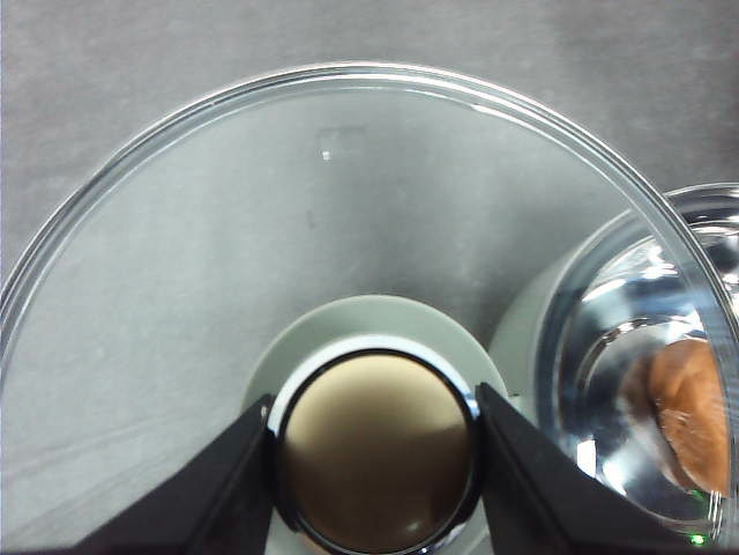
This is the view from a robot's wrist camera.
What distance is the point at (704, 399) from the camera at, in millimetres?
Somewhere near 289 millimetres.
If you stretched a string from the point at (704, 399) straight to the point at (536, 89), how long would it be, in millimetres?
296 millimetres or so.
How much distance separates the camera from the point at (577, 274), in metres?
Looks like 0.279 metres.
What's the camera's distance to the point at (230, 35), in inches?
19.6 inches.
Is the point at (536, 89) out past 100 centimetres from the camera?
No.
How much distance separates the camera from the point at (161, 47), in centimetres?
It's roughly 49.7 centimetres from the lens.
